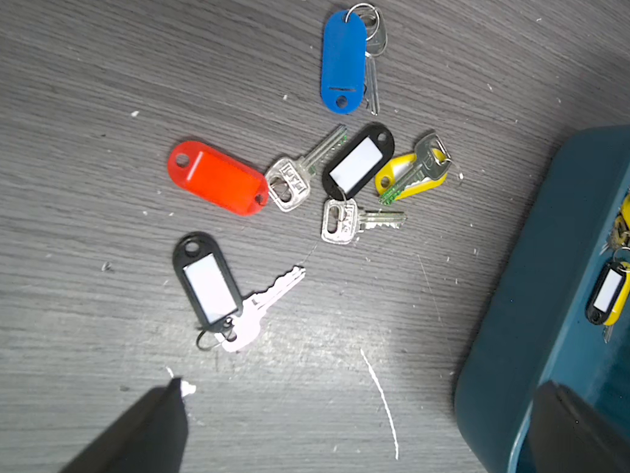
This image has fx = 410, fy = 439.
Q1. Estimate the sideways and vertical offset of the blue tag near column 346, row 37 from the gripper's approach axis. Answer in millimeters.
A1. Left: 1 millimeter, up: 55 millimeters.

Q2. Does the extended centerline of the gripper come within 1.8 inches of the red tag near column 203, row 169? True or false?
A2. False.

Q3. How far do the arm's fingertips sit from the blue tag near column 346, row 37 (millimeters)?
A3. 166 millimeters.

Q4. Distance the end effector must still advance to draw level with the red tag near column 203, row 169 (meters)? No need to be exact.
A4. 0.11 meters.

